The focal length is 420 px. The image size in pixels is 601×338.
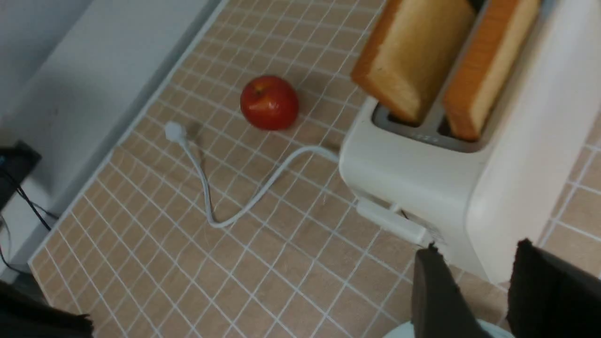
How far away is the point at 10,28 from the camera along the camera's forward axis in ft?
3.935

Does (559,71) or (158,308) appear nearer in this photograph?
(559,71)

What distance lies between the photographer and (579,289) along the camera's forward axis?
8.7cm

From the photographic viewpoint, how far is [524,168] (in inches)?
11.17

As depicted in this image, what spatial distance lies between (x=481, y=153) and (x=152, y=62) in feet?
2.784

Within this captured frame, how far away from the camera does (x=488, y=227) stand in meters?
0.273

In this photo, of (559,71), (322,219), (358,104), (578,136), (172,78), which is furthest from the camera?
(172,78)

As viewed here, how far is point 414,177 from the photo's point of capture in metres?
0.293

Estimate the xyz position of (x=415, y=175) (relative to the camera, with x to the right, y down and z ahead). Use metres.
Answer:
(0.073, -0.001, 0.293)

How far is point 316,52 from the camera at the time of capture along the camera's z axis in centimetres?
66.3

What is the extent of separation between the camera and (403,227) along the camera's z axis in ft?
0.982

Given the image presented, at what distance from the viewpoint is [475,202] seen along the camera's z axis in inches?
10.47

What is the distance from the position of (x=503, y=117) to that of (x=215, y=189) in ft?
1.472

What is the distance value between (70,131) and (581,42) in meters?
1.022

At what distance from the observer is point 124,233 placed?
0.697 meters

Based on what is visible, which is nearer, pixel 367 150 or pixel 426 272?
pixel 426 272

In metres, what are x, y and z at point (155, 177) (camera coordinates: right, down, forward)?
(-0.262, 0.001, 0.727)

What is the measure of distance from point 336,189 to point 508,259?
23.7cm

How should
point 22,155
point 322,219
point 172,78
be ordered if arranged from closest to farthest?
1. point 322,219
2. point 172,78
3. point 22,155

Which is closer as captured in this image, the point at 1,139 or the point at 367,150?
the point at 367,150

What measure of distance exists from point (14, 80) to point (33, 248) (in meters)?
0.623

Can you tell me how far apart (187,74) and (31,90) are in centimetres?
70.2

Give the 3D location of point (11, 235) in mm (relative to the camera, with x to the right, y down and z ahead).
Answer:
(-652, 129, 936)
